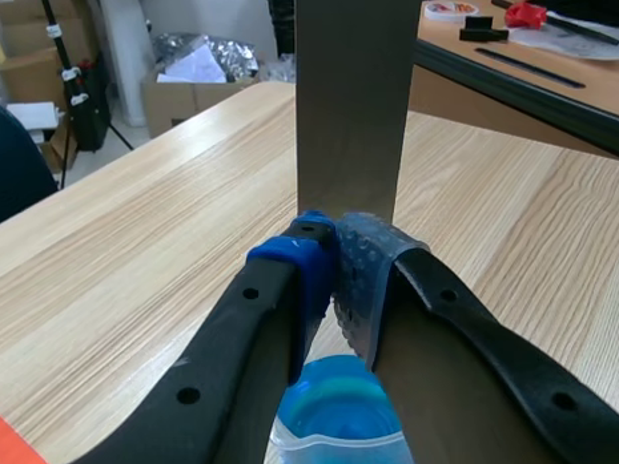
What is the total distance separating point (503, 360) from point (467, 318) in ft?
0.040

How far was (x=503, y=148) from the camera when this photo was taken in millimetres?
563

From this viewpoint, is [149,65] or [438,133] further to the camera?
[149,65]

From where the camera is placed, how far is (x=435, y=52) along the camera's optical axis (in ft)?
2.554

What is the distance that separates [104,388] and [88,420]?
0.078ft

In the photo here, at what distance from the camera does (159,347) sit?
1.176 ft

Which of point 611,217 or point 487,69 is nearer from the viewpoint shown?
point 611,217

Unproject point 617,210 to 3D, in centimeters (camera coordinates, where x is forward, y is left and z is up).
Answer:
(47.2, -27.0, 1.9)

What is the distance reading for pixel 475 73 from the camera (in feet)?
2.368

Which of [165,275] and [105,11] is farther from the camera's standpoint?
[105,11]

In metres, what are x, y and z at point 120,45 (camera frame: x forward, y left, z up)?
(2.267, 0.830, 0.819)

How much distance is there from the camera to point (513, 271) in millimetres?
411

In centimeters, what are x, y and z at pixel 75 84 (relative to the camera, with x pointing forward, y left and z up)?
(186.2, 85.0, 53.7)

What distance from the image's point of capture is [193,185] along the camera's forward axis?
0.525m

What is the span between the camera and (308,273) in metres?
0.105

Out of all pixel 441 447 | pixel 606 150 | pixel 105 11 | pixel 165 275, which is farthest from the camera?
pixel 105 11

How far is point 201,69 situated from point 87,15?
2.057 feet

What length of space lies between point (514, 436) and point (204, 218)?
43.0cm

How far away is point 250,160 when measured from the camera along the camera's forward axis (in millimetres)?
560

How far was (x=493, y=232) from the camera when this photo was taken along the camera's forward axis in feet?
1.480

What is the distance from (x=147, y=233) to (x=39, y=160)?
256 mm

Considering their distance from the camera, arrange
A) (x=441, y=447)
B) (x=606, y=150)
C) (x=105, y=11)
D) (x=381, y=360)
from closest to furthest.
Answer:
1. (x=441, y=447)
2. (x=381, y=360)
3. (x=606, y=150)
4. (x=105, y=11)

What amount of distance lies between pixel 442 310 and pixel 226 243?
14.64 inches
